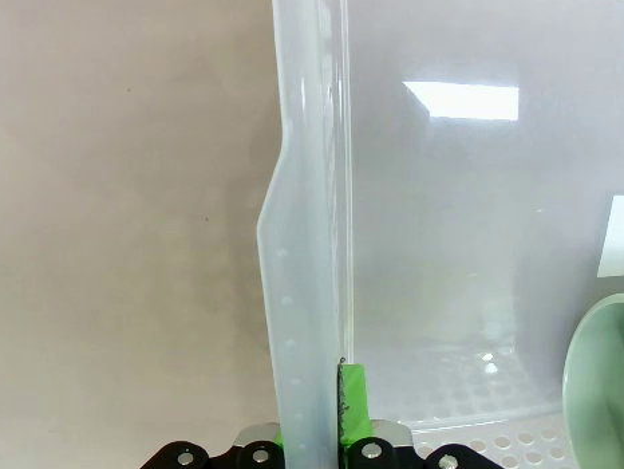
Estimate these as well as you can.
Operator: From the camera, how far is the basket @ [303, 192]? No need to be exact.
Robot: approximately 93 millimetres
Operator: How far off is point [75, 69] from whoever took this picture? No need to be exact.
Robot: approximately 148 millimetres
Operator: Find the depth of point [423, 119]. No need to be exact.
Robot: approximately 158 millimetres
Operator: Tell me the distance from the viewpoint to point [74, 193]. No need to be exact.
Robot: approximately 167 millimetres
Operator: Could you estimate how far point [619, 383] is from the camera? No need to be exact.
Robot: approximately 190 millimetres
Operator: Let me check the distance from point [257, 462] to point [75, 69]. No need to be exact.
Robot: approximately 138 millimetres
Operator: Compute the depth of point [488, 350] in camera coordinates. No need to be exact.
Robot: approximately 195 millimetres
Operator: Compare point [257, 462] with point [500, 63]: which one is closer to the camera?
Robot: point [257, 462]
